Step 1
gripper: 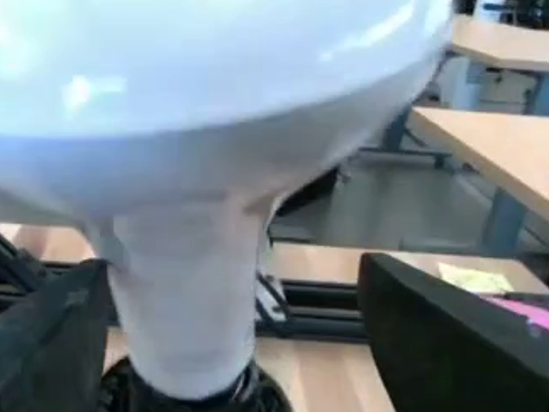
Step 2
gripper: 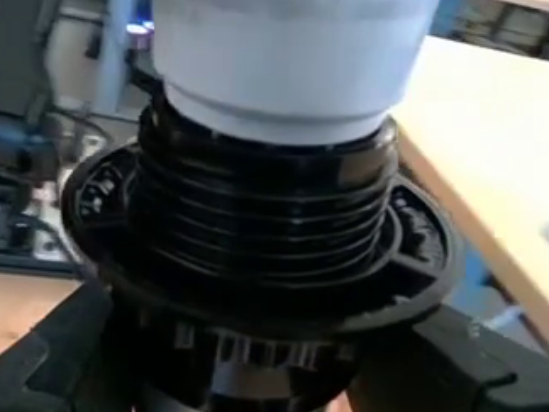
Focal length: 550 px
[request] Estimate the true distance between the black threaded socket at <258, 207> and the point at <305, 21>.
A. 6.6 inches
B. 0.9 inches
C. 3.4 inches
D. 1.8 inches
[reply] B.
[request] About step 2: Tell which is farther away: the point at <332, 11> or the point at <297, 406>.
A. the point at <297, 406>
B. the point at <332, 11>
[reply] A.
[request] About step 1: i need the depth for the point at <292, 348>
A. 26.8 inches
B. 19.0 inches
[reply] B.
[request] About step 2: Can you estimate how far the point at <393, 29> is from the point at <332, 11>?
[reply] 0.3 inches
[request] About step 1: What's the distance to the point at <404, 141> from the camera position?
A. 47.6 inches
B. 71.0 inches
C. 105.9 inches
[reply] C.
